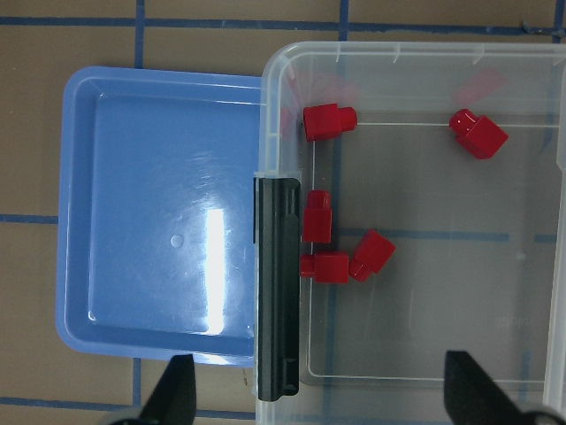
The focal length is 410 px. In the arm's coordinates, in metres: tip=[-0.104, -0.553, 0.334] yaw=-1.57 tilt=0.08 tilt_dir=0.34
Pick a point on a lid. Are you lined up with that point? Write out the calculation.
Lid: pixel (160, 146)
Going straight down, the gripper lands at: (306, 255)
Error right in the image: about -0.168 m
Error up in the image: about 0.127 m
Image right, in the arm's axes = (cos(yaw), sin(yaw)) = (cos(-1.57), sin(-1.57)) = (0.001, -1.000)
Image up, in the arm's axes = (-sin(yaw), cos(yaw)) = (1.000, 0.001)
Move = error right * image right + error up * image up = -0.168 * (0.001, -1.000) + 0.127 * (1.000, 0.001) = (0.127, 0.168) m
Goal = tip + move = (-0.104, -0.553) + (0.127, 0.168) = (0.023, -0.385) m
Length of the move = sqrt(0.127^2 + 0.168^2) = 0.211 m
Lined up (within 0.02 m)? 0.211 >= 0.02, so no
